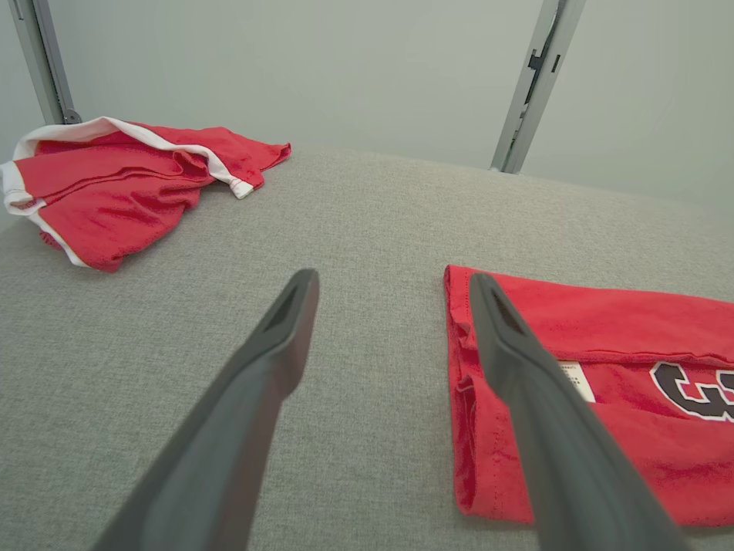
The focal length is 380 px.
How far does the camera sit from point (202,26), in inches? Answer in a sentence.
Point (202,26) sits about 29.1 inches away.
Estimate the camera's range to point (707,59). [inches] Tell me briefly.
Close to 28.2 inches.
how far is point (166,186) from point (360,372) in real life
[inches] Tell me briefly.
Roughly 8.4 inches.
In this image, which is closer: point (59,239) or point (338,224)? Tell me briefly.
Going with point (59,239).
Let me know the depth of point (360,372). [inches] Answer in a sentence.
I'd estimate 9.2 inches.
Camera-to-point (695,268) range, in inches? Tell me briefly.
Roughly 14.3 inches from the viewpoint.
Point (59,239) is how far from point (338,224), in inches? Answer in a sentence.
I'd say 7.9 inches.
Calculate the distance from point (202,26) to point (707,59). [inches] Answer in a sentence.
It comes to 41.4 inches.
